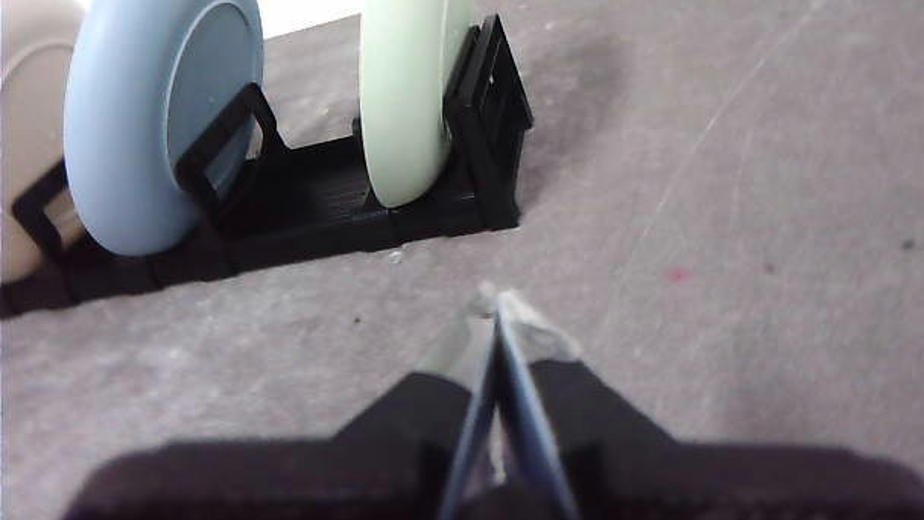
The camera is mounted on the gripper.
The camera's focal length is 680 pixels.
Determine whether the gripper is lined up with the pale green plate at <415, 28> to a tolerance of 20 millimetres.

No.

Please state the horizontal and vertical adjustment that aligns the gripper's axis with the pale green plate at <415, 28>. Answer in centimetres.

left by 3.5 / up by 2.6

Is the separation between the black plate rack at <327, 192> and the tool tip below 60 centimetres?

Yes.

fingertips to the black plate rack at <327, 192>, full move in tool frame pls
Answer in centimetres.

left by 11.4 / down by 10.4 / forward by 31.0

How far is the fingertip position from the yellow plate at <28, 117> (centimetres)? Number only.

41.1

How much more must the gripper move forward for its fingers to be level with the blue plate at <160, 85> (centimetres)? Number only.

22.5

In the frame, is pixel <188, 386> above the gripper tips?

No.

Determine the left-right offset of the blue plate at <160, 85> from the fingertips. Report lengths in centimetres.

left by 17.0

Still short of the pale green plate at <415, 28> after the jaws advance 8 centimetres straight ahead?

Yes.

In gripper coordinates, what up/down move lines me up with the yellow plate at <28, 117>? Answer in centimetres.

down by 4.7

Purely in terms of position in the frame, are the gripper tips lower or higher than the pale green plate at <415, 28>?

Lower.

